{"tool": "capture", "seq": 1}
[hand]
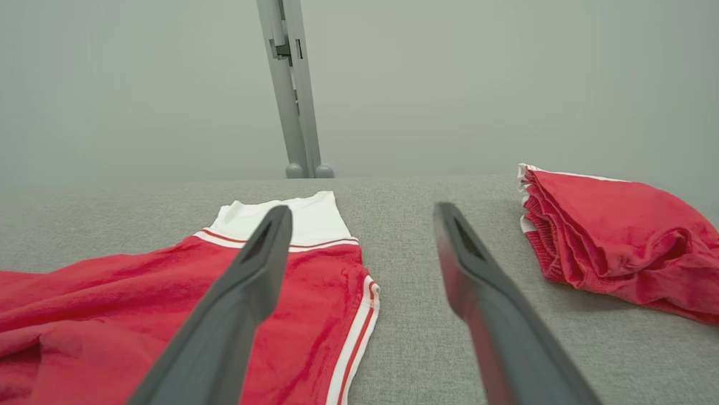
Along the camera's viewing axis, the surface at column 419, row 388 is 22.4 centimetres out.
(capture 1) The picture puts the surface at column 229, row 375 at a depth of 6.6 centimetres.
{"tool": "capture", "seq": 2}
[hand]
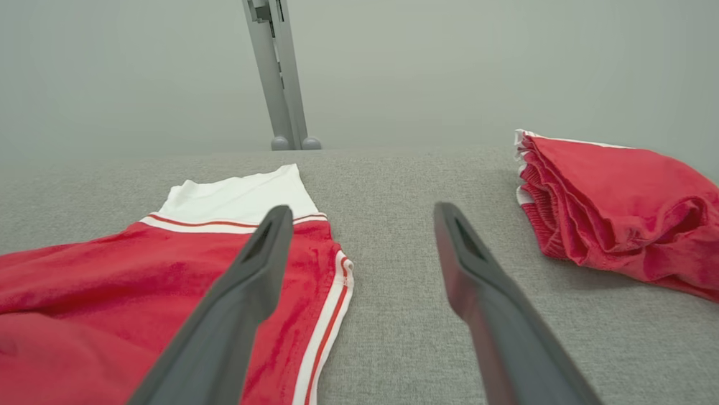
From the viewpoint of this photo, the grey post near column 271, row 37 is 63.2 centimetres away.
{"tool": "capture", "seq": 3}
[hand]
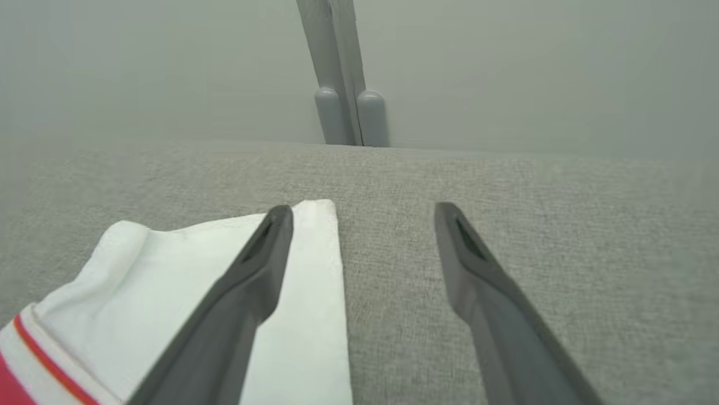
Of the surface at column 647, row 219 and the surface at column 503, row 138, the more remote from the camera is the surface at column 503, row 138.
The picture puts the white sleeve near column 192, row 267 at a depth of 18.6 centimetres.
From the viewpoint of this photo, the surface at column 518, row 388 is 6.3 centimetres away.
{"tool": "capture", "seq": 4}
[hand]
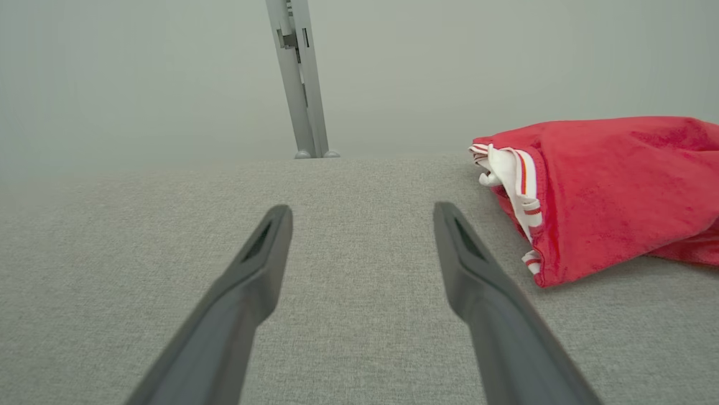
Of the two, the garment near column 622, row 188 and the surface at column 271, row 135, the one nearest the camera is the garment near column 622, row 188.
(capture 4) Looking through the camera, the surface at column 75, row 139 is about 84.5 centimetres away.
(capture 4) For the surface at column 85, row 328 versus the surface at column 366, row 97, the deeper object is the surface at column 366, row 97.
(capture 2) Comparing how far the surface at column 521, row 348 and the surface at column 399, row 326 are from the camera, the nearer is the surface at column 521, row 348.
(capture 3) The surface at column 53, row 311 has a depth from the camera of 16.9 centimetres.
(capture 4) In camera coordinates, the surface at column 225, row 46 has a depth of 70.4 centimetres.
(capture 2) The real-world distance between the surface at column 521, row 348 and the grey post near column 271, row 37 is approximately 68.0 centimetres.
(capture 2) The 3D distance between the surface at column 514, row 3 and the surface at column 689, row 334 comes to 54.1 centimetres.
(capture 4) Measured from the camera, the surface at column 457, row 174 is 41.4 centimetres away.
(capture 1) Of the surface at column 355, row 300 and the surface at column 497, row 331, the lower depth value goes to the surface at column 497, row 331.
